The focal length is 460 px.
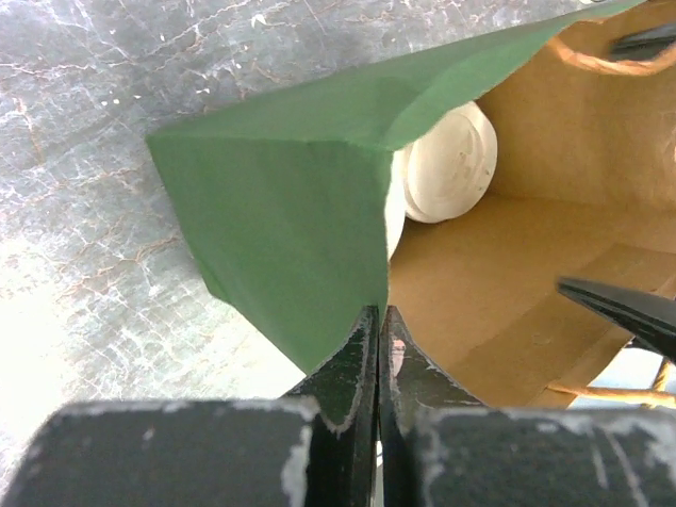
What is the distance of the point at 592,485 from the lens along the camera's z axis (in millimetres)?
28

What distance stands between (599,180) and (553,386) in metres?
0.155

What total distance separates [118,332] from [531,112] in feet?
1.047

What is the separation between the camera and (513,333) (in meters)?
0.210

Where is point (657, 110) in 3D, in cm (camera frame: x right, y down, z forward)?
(16.7, -7.5, 22.3)

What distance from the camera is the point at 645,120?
231 mm

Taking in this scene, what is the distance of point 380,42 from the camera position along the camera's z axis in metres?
0.411

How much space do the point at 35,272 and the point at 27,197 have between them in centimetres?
4.8

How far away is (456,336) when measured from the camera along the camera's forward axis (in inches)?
8.72

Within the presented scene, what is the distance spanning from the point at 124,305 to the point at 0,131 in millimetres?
129

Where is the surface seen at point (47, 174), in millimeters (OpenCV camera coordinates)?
(-184, -51, 313)

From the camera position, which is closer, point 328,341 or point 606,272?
point 328,341

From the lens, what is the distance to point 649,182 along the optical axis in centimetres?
24.4

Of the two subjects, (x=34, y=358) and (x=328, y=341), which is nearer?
(x=328, y=341)

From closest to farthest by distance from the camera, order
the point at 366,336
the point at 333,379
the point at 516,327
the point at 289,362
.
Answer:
the point at 333,379
the point at 366,336
the point at 516,327
the point at 289,362

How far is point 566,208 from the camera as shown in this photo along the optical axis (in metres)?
0.291

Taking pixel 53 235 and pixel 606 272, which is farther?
pixel 53 235

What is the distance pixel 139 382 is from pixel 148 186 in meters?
0.141

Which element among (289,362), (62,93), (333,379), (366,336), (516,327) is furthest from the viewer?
(289,362)

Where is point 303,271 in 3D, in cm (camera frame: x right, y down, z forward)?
(-1.2, 0.6, 16.6)

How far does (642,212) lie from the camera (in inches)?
9.97

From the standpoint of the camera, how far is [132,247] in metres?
0.338

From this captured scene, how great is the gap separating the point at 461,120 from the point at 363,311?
0.684 feet
